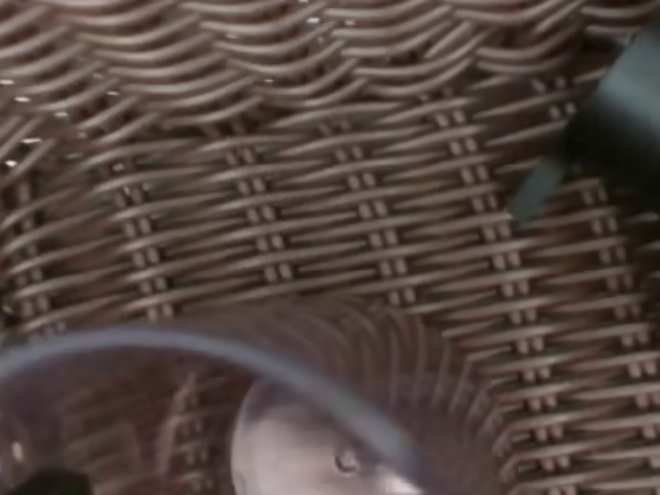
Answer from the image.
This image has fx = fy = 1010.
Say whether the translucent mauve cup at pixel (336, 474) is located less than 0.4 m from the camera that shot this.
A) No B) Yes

B) Yes

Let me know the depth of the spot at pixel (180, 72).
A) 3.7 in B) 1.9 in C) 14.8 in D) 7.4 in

D) 7.4 in

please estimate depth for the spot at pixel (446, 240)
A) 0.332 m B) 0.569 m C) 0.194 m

C) 0.194 m

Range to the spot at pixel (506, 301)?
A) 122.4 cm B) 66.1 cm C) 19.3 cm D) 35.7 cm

C) 19.3 cm

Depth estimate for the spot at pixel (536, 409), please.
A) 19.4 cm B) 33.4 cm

A) 19.4 cm

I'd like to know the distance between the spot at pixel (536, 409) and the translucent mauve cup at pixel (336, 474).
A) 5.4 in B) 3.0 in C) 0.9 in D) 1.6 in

D) 1.6 in

